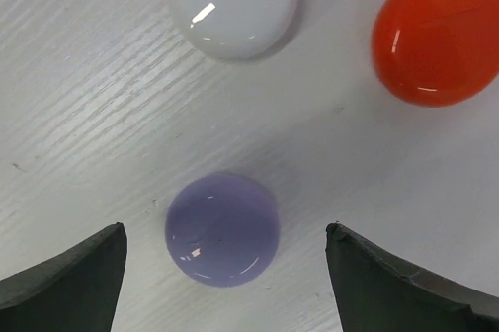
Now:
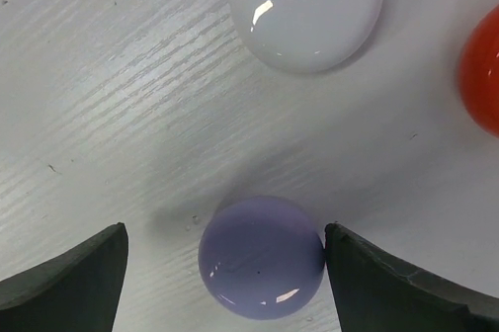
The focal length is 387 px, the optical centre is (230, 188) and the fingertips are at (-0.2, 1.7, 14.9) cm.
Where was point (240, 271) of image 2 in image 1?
[203, 241]
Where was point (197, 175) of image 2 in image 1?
[153, 161]
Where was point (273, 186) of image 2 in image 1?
[223, 164]
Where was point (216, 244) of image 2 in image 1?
[179, 219]
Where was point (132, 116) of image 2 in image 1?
[90, 111]
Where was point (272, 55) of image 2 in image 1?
[211, 46]
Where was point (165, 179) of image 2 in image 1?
[124, 167]
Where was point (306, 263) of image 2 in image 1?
[263, 231]
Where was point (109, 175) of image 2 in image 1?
[71, 168]
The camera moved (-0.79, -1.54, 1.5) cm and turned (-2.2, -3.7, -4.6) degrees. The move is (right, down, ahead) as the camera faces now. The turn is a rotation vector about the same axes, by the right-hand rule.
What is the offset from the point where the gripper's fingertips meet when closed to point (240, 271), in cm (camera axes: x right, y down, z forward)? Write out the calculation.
Match in image 1: (203, 241)
Lens distortion: small
Without the rotation = (203, 241) rotated by (2.2, 3.7, 4.6) degrees = (225, 225)
Disparity in y = 225 - 271 = -46 px
Pixels from centre = 225 - 188 = 37 px
Depth = (focal length × move down - pixels from centre × move ahead) / disparity = (387 × (-1.54) - 37 × 1.5) / (-46) = (-595.98 - 55.5) / (-46) = -651.48 / (-46) = 14.2 cm
Right of the camera = (x - centre x) × depth / focal length = (240 - 230) × 14.2 / 387 = 0.4 cm
Down from the camera = (y - centre y) × depth / focal length = (271 - 188) × 14.2 / 387 = 3.0 cm
From the fingertips = (right, down, depth) - fingertips = (0.4, 3.0, 14.2) - (-0.2, 1.7, 14.9) = (0.6, 1.3, -0.7) cm
If I closed now, would that point be between the fingertips? yes
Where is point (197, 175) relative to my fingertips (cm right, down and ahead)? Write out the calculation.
Match in image 1: (153, 161)
Lens distortion: small
Without the rotation = (153, 161) rotated by (2.2, 3.7, 4.6) degrees = (181, 141)
Disparity in y = 141 - 175 = -34 px
Pixels from centre = 141 - 188 = -47 px
Depth = (focal length × move down - pixels from centre × move ahead) / disparity = (387 × (-1.54) - (-47) × 1.5) / (-34) = (-595.98 - (-70.5)) / (-34) = -525.48 / (-34) = 15.5 cm
Right of the camera = (x - centre x) × depth / focal length = (197 - 230) × 15.5 / 387 = -1.3 cm
Down from the camera = (y - centre y) × depth / focal length = (175 - 188) × 15.5 / 387 = -0.5 cm
From the fingertips = (right, down, depth) - fingertips = (-1.3, -0.5, 15.5) - (-0.2, 1.7, 14.9) = (-1.1, -2.2, 0.6) cm
If I closed now, would that point be between the fingertips? no
